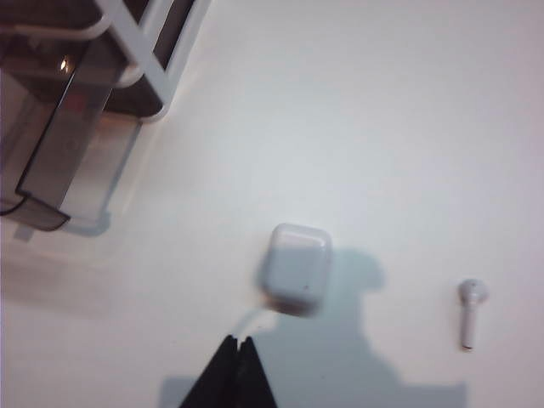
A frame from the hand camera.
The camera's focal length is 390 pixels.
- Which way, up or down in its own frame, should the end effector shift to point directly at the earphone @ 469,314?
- down
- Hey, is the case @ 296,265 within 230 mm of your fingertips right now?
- yep
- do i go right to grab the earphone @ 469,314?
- yep
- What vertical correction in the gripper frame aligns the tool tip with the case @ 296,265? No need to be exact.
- down: 9 cm
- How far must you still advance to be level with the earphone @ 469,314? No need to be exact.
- 12 cm
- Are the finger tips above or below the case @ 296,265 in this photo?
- below
